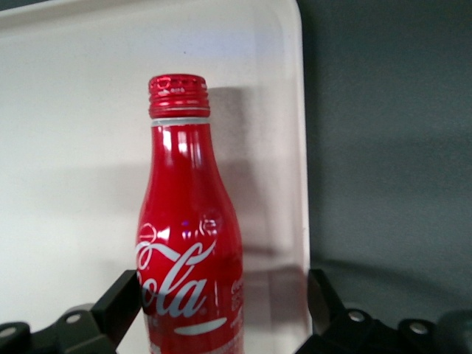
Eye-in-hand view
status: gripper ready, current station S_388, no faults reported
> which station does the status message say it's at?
it's at station S_388.
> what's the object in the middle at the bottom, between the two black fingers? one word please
bottle
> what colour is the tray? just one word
white
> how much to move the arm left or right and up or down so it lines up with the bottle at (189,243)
0.011m left, 0.030m up
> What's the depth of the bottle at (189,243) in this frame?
0.117m
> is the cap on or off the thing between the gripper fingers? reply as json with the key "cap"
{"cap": "on"}
